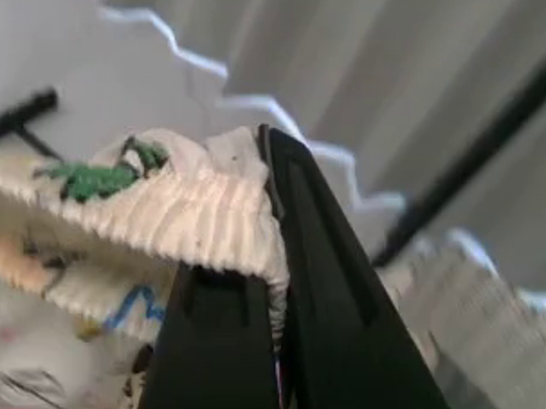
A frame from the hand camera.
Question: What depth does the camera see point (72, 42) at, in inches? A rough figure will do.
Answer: Its depth is about 54 inches.

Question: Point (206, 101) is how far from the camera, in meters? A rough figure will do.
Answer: Approximately 1.42 meters.

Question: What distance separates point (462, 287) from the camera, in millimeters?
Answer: I'd say 781 millimeters.

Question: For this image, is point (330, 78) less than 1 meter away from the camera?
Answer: No.

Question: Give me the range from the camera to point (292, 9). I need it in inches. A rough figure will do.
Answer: Looks like 50 inches.

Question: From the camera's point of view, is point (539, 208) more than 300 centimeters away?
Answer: No.

